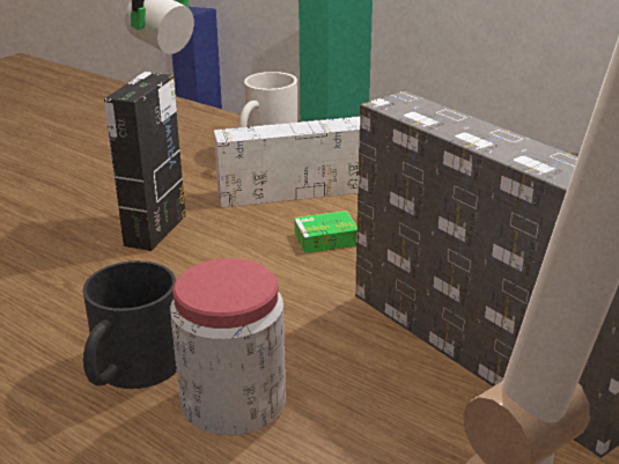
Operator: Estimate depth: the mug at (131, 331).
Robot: 70.9 cm
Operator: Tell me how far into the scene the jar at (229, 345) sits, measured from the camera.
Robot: 63.6 cm
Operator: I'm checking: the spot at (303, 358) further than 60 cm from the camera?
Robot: yep
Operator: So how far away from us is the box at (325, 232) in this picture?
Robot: 93.8 cm
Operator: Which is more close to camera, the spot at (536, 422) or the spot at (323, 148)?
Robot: the spot at (536, 422)
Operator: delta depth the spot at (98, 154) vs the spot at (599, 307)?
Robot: 69.3 cm
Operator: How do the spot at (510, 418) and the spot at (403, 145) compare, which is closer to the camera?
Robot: the spot at (510, 418)
